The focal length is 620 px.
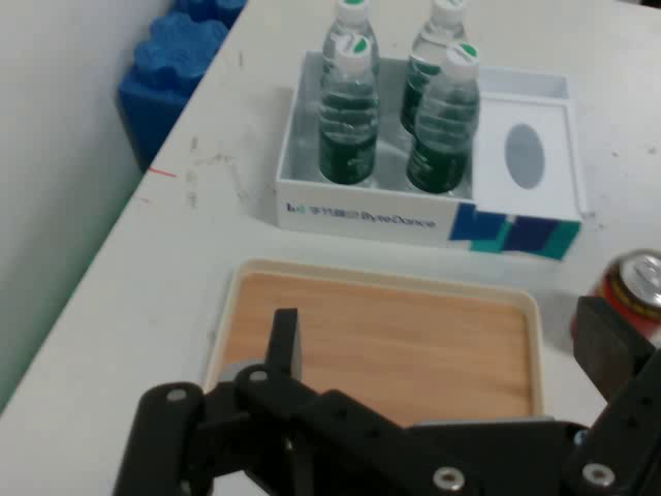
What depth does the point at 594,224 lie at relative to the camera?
68.1cm

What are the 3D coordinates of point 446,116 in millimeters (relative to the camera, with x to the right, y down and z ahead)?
(106, -120, 573)

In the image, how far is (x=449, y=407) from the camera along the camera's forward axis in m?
0.558

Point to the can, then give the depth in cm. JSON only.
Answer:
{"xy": [637, 291], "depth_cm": 50.6}

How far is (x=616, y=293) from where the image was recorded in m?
0.520

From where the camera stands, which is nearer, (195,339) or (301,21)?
(195,339)

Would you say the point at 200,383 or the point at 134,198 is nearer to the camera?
the point at 200,383

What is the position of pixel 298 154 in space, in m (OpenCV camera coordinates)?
(-0.037, -0.107, 0.717)

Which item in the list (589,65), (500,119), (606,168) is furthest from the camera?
(589,65)

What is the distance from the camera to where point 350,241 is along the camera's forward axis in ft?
2.169

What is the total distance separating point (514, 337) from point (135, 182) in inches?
24.42

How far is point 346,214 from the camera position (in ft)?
2.074

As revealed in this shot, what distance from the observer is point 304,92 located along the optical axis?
0.708m

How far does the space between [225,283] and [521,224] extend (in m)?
0.297

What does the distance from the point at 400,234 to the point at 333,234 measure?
0.233 ft

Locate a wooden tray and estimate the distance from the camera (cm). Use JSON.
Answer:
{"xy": [382, 340], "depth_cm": 59.4}

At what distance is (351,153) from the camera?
24.26 inches

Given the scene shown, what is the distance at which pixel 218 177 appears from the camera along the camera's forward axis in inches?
27.77

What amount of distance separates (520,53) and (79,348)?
2.137ft
